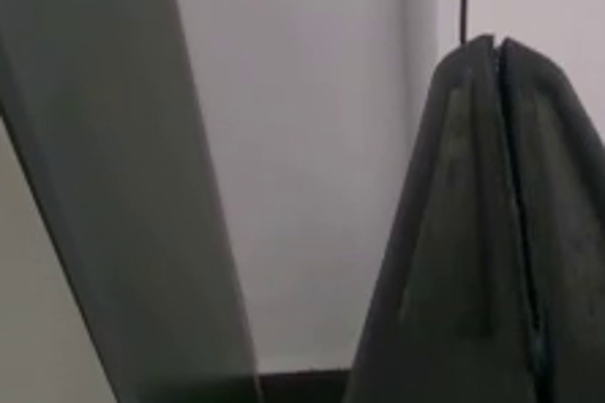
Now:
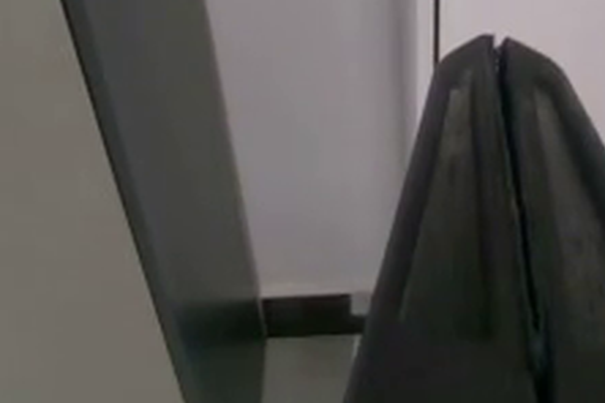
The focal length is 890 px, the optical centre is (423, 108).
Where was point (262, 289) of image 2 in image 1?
[260, 364]
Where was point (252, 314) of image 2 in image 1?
[246, 390]
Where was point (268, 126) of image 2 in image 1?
[267, 201]
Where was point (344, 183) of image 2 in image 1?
[351, 258]
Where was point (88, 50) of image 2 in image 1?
[43, 183]
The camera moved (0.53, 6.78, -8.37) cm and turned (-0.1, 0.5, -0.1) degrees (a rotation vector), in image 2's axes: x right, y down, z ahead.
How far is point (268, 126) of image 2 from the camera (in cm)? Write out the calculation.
Match in image 1: (267, 201)
Lens distortion: small
Corrected for the turn = (267, 201) rotated by (0.1, -0.5, 0.1) degrees = (259, 199)
Parallax in y = 199 - 126 = 73 px
Pixels from centre = 199 - 108 = 91 px
Depth = (focal length * move down - pixels from centre * move ahead) / parallax = (890 * 6.78 - 91 * (-8.37)) / 73 = (6034.2 - (-761.67)) / 73 = 6795.87 / 73 = 93.1 cm
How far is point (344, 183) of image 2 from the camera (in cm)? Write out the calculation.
Match in image 1: (351, 258)
Lens distortion: small
Corrected for the turn = (351, 258) rotated by (0.1, -0.5, 0.1) degrees = (343, 256)
Parallax in y = 256 - 183 = 73 px
Pixels from centre = 256 - 108 = 148 px
Depth = (focal length * move down - pixels from centre * move ahead) / parallax = (890 * 6.78 - 148 * (-8.37)) / 73 = (6034.2 - (-1238.76)) / 73 = 7272.96 / 73 = 99.6 cm
